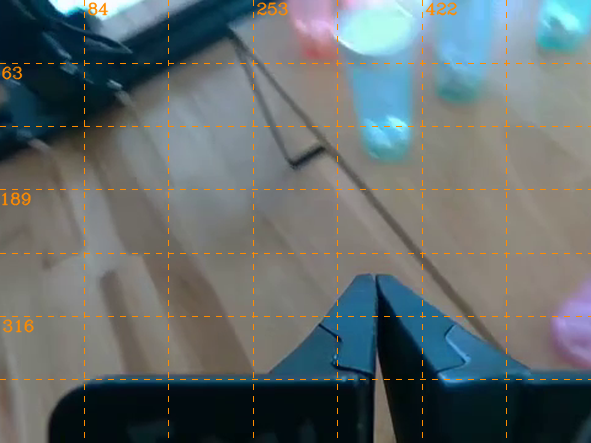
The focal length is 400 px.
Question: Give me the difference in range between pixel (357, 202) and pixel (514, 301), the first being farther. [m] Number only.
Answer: 0.209

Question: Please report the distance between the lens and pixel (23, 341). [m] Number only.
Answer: 0.363

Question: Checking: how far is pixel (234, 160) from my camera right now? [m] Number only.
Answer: 0.403

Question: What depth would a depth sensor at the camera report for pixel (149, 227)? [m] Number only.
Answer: 0.390

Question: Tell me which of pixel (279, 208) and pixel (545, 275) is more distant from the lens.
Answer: pixel (279, 208)

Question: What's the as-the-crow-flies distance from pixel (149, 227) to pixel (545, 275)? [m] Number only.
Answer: 0.340

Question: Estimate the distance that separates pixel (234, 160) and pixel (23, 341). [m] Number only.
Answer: 0.238

